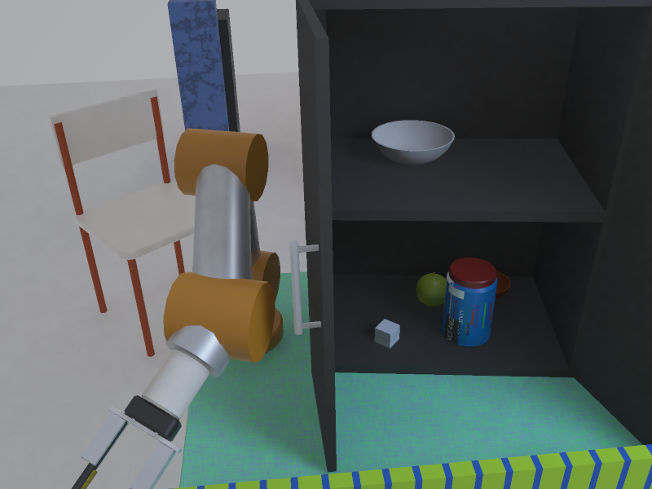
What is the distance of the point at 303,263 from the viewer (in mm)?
2989

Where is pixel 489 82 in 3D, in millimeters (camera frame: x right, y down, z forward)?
(293, -290, 1174)

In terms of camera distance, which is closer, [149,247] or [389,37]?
[389,37]

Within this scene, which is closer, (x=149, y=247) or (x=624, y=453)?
(x=624, y=453)

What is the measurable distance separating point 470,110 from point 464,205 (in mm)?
280

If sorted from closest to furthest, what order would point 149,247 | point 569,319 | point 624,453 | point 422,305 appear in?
point 624,453 < point 569,319 < point 422,305 < point 149,247

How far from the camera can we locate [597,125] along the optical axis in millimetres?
1010

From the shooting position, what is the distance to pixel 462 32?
1.131m

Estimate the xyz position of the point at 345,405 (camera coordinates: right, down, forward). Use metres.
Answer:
(0.034, 0.271, 1.100)

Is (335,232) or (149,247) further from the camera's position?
(149,247)

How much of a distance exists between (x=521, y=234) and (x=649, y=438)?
471 millimetres

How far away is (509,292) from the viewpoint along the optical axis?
1335 mm

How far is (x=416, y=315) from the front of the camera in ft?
4.189

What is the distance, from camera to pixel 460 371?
1.151 metres

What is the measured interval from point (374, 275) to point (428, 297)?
6.55 inches

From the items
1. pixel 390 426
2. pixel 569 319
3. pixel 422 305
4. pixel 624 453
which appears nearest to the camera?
pixel 624 453

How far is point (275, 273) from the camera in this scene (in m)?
1.205

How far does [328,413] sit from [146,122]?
188.9 cm

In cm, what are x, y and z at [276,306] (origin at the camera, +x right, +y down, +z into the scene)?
(-10.1, 12.6, 134.3)

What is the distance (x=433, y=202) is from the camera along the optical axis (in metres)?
1.013

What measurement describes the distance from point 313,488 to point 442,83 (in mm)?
753

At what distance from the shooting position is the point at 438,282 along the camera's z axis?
1.271 metres
